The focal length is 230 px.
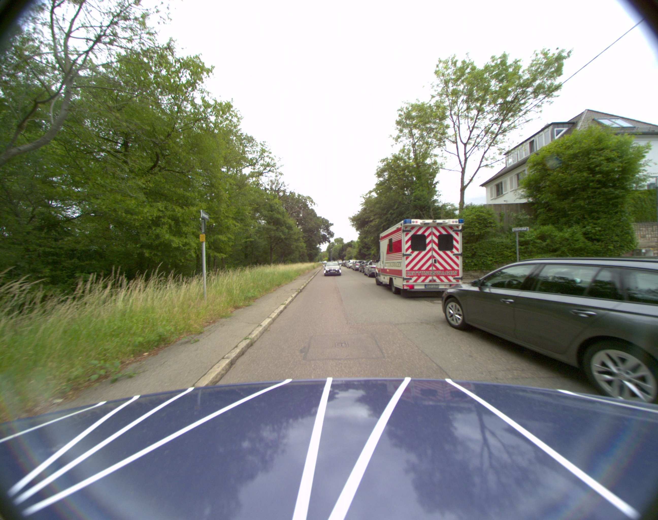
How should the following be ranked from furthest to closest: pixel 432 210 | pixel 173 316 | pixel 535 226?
pixel 432 210
pixel 535 226
pixel 173 316

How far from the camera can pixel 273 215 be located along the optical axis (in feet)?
85.3

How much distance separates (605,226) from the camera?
11686 mm

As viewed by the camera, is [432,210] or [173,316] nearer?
[173,316]

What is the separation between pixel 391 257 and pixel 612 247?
1190cm

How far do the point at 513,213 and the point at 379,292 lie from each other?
32.9ft

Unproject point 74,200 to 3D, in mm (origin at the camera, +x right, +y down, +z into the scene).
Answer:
(-7048, -1714, 6357)

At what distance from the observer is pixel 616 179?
1171cm

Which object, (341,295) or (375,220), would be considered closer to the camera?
(341,295)

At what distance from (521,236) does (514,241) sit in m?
0.48

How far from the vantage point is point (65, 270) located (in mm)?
7540

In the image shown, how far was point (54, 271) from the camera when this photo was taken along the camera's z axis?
722 centimetres

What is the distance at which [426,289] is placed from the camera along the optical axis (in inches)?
327

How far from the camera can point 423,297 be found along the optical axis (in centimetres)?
848

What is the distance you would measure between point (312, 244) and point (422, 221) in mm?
62608

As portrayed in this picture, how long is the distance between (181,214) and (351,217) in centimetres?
2034

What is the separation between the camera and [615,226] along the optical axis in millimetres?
11623

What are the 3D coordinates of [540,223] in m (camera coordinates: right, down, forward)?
(12.61, -2.35, 13.88)

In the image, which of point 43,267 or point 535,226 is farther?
point 535,226

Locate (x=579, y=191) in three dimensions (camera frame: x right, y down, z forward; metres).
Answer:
(14.86, -4.22, 13.80)

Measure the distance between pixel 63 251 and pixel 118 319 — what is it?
16.9 feet

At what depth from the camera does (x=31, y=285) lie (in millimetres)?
6530

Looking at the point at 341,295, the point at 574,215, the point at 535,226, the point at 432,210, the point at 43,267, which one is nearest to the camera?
the point at 43,267
